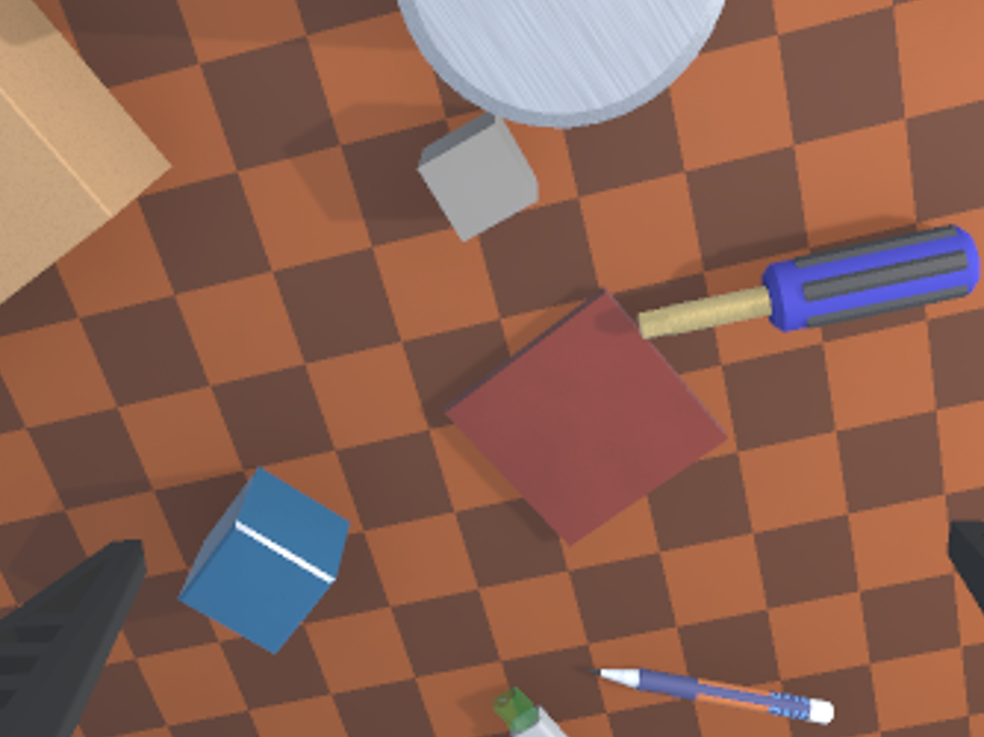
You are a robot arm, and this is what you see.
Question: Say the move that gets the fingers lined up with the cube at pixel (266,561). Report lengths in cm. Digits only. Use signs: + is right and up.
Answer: [-8.5, -13.3]

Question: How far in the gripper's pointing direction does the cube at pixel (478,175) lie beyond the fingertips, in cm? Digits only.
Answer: 21.7

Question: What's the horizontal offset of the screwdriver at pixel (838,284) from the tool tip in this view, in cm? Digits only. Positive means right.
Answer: 10.3

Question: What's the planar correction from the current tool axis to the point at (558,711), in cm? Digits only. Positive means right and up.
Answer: [1.9, -23.1]

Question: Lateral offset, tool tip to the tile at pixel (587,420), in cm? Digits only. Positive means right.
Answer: 2.6

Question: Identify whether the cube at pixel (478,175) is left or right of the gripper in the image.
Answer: left

